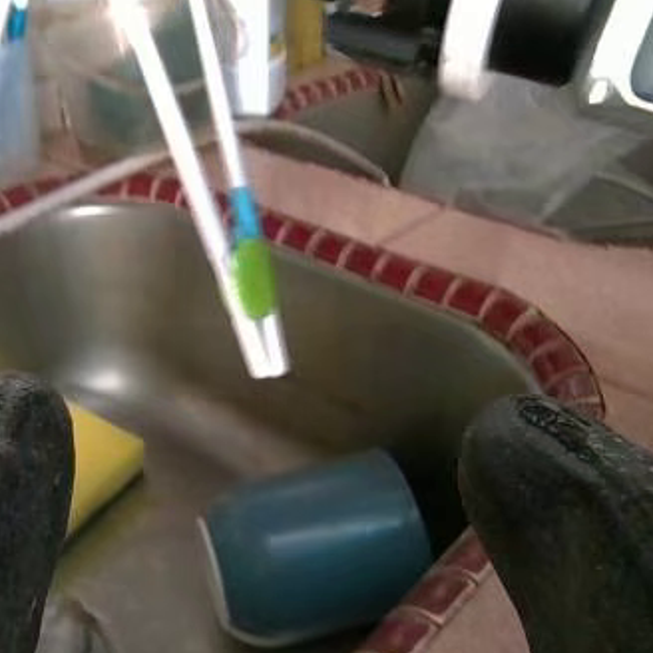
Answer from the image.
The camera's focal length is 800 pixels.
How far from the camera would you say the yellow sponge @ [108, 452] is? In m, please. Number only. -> 0.473
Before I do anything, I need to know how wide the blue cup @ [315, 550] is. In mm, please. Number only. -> 100
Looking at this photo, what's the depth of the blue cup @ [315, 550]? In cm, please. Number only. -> 35.7
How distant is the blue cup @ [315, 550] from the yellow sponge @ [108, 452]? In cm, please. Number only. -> 16.1
